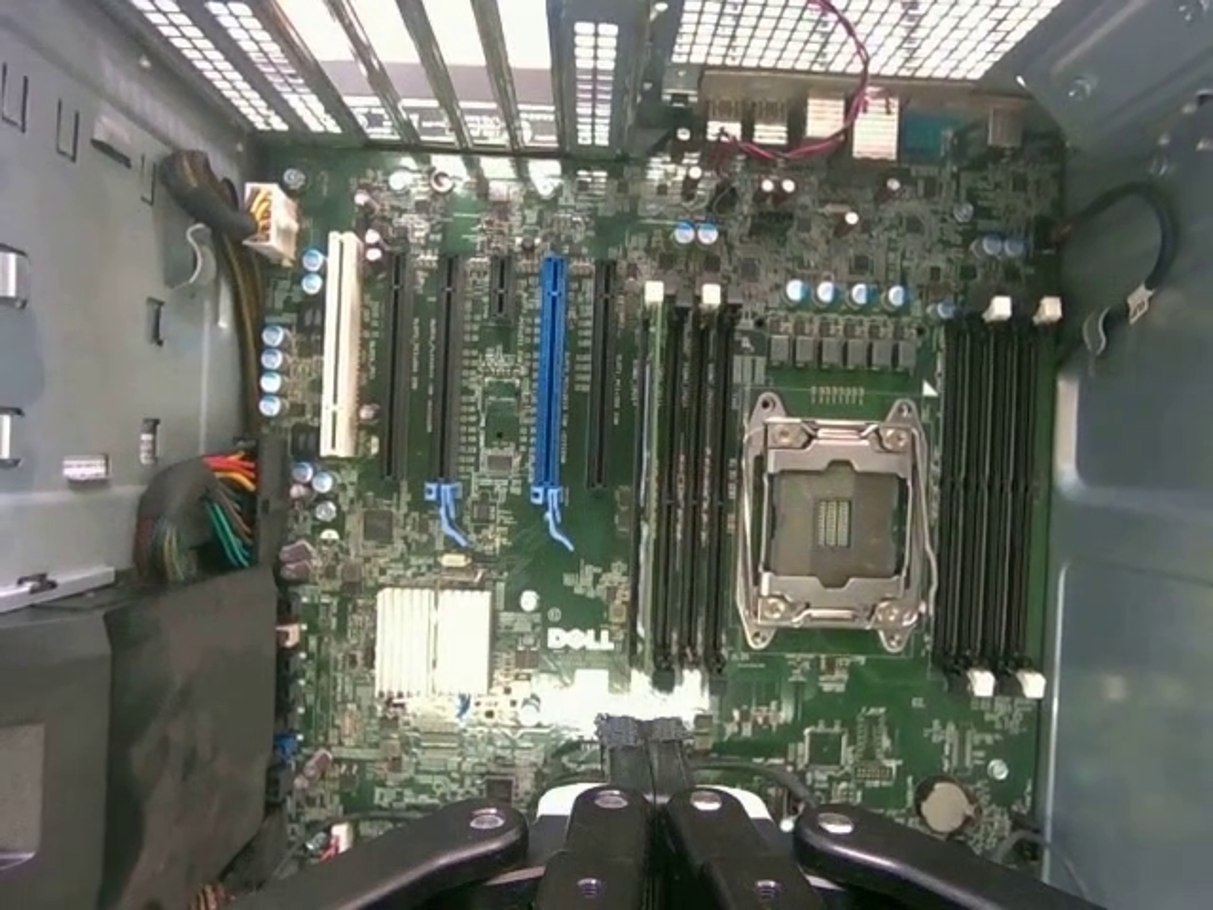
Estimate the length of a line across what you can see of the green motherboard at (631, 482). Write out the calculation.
True size ≈ 30.2 cm
Edge pixels: (301, 475), (1047, 491)
Apparent size = √((1047 - 301)² + (491 - 475)²) = 746 px
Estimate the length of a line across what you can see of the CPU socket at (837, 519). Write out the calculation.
True size ≈ 8.3 cm
Edge pixels: (834, 628), (840, 422)
Apparent size = √((840 - 834)² + (628 - 422)²) = 206 px
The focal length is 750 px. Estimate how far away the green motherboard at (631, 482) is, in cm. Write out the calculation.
Depth = focal length × true size / apparent size = 750 × 30.2 / 746 = 30.4 cm
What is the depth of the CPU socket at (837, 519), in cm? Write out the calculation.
Depth = focal length × true size / apparent size = 750 × 8.3 / 206 = 30.2 cm
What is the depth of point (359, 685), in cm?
29.9
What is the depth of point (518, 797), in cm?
30.1
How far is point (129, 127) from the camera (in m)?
0.22
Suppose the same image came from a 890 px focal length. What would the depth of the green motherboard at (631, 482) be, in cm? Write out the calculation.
Depth = focal length × true size / apparent size = 890 × 30.2 / 746 = 36.0 cm
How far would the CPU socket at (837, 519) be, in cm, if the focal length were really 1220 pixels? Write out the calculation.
Depth = focal length × true size / apparent size = 1220 × 8.3 / 206 = 49.2 cm
